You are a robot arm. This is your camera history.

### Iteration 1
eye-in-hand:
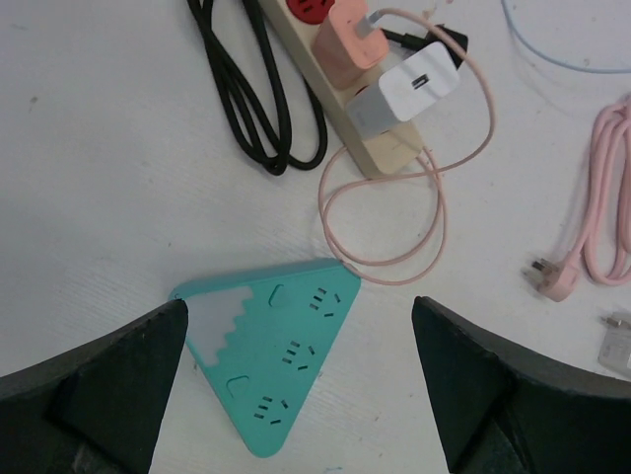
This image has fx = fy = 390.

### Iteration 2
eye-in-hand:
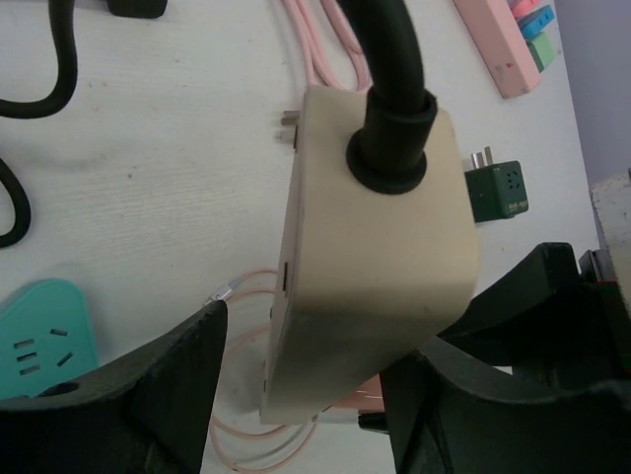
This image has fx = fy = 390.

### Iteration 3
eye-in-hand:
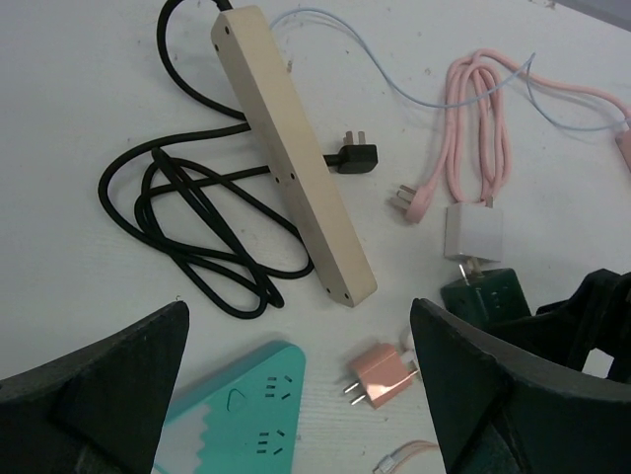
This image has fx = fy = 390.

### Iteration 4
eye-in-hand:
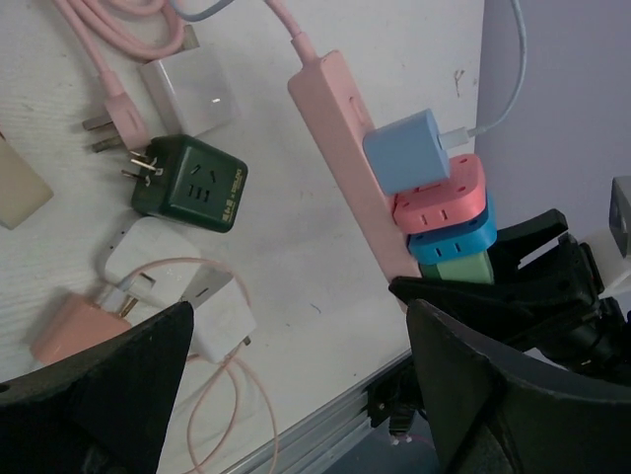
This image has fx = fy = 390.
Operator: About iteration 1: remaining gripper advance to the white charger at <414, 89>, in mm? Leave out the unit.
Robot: 142
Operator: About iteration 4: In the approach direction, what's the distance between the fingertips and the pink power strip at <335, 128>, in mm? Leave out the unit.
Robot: 125
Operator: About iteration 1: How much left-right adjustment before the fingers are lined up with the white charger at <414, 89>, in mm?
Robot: 65 right
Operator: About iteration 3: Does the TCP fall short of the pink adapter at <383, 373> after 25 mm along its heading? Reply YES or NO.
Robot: YES.
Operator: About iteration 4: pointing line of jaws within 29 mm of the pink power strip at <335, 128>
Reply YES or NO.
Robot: YES.
